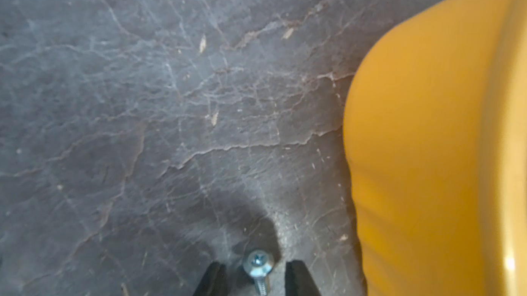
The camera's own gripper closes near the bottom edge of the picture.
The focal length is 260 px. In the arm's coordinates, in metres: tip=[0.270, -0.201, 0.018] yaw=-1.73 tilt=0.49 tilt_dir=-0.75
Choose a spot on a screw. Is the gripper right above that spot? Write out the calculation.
Screw: pixel (260, 260)
Spot straight below the gripper: (248, 276)
Gap right in the picture ≈ 0.005 m
Gap up in the picture ≈ 0.005 m
Picture right, in the arm's axes = (cos(yaw), sin(yaw)) = (cos(-1.73), sin(-1.73)) = (-0.159, -0.987)
Picture up, in the arm's axes = (-sin(yaw), cos(yaw)) = (0.987, -0.159)
Move = gap right × picture right + gap up × picture up = 0.005 × (-0.159, -0.987) + 0.005 × (0.987, -0.159) = (0.004, -0.006) m
Goal = tip + move = (0.270, -0.201) + (0.004, -0.006) = (0.274, -0.207) m
Length of the move = √(0.004² + (-0.006)²) = 0.007 m
Lined up (within 0.02 m)? 0.007 < 0.02, so yes
